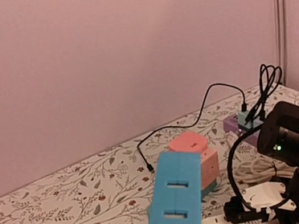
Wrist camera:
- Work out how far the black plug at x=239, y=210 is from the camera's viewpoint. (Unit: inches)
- 13.1in
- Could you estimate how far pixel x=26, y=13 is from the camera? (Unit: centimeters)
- 53.6cm
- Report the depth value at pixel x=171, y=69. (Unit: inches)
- 29.6in
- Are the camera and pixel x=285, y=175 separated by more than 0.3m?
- yes
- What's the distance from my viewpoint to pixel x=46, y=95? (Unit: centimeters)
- 61.9cm
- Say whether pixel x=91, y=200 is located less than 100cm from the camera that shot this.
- yes
